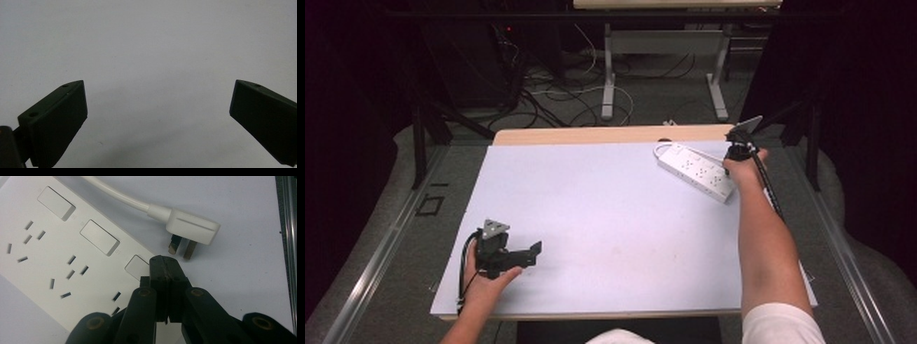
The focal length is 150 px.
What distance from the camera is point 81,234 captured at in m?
0.114

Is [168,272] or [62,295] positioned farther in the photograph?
[62,295]

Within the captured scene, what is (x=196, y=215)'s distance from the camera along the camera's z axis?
105 millimetres

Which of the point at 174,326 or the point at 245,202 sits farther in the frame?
the point at 245,202

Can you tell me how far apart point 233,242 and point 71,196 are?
140 mm

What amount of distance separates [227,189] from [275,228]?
0.055m

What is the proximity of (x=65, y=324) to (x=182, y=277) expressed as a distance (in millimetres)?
94

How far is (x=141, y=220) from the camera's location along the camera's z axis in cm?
13.8

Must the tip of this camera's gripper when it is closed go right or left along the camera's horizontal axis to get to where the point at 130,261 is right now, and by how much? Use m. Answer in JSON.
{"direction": "left", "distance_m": 0.022}

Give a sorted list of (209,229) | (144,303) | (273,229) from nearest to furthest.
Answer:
1. (144,303)
2. (209,229)
3. (273,229)

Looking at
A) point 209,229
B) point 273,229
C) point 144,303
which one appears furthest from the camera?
point 273,229

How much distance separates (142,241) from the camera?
0.448 ft

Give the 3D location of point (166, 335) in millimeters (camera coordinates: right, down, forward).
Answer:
(13, 54, 108)

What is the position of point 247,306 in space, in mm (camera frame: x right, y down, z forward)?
(87, 41, 132)

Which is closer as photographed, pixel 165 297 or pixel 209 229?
pixel 165 297

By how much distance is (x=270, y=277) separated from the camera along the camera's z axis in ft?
0.434

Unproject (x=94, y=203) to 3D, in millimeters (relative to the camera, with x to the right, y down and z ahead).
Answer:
(-50, -52, 140)

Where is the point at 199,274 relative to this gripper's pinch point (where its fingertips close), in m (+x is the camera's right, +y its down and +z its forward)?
(0.036, 0.007, 0.022)

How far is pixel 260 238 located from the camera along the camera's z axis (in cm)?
13.4

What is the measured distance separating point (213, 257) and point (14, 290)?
0.185m

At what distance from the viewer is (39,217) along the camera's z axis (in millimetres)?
116

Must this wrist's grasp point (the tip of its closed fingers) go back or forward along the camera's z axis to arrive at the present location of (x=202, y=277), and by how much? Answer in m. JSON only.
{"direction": "forward", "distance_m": 0.022}

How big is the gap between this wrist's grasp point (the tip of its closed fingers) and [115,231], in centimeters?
4.4

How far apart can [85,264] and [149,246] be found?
5.6cm

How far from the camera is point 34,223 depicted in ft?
0.382

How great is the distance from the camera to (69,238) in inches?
4.52

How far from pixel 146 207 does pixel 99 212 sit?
36 mm
